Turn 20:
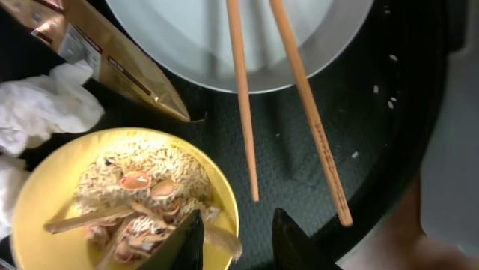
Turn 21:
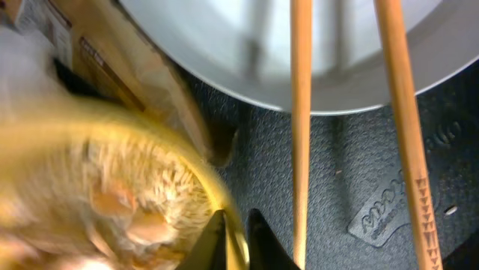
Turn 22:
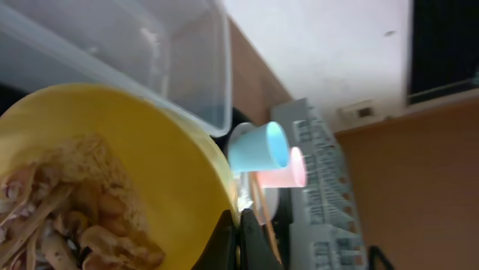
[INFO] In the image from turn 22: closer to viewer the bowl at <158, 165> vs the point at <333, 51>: the bowl at <158, 165>
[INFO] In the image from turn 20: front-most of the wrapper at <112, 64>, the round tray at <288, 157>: the wrapper
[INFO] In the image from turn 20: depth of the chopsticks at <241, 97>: 157 millimetres
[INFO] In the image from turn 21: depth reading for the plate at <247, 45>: 110 millimetres
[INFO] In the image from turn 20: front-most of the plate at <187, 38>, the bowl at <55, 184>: the bowl
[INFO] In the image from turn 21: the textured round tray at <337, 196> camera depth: 132 millimetres
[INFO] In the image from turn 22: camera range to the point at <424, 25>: 675 millimetres
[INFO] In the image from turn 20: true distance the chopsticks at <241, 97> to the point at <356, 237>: 152 millimetres
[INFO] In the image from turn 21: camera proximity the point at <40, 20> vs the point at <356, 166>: the point at <40, 20>
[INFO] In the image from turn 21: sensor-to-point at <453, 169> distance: 131 millimetres
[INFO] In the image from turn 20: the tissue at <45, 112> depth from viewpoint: 132 millimetres
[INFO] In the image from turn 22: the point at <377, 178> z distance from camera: 1027 millimetres
